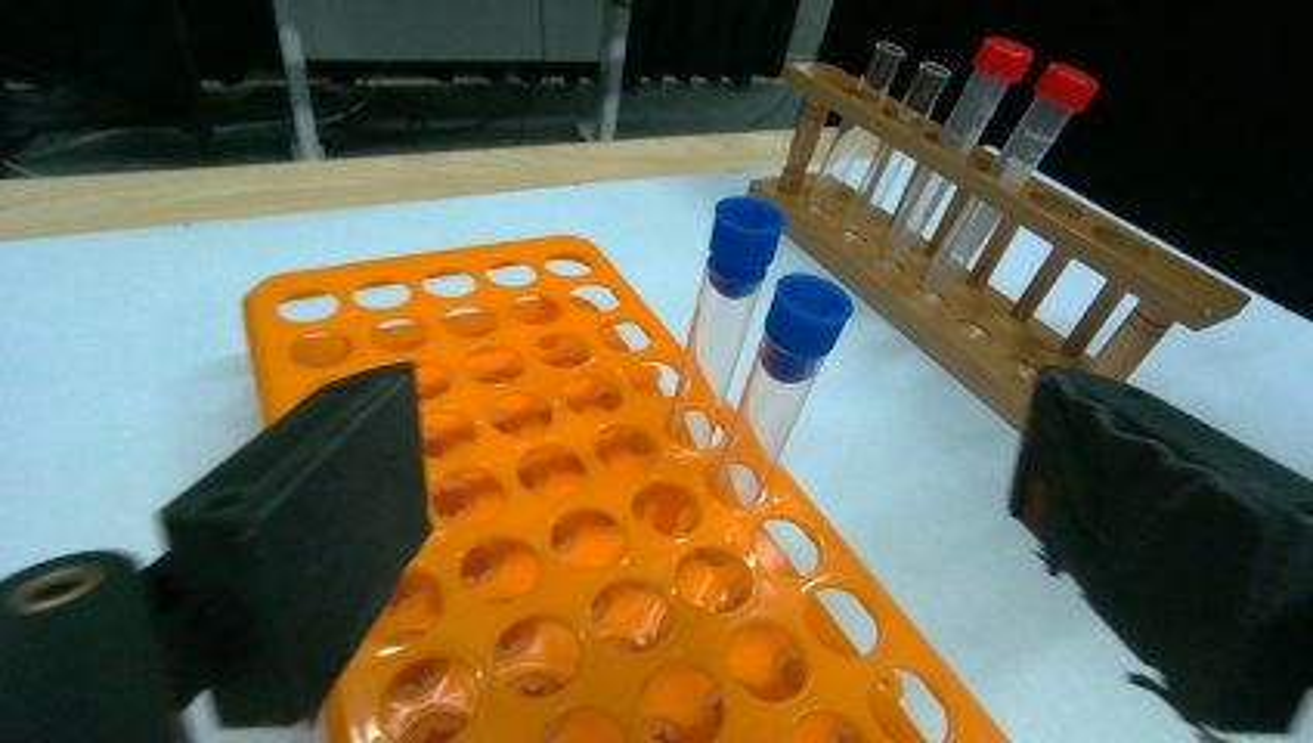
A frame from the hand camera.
**Question:** In a left-to-right scan of the image, is the red cap @ <1063, 85> met before or after the midpoint?
**Answer:** After

**Question:** Bucketing x into two bins where bin 0 is the left half, which does the red cap @ <1063, 85> fall in, column 0 or column 1?
**Answer:** Column 1

**Question:** Suppose the red cap @ <1063, 85> and the blue cap @ <750, 218> were shifted, keeping their distances from the camera, so it looked straight through both. Which would be in front, the red cap @ <1063, 85> or the blue cap @ <750, 218>?
**Answer:** The blue cap

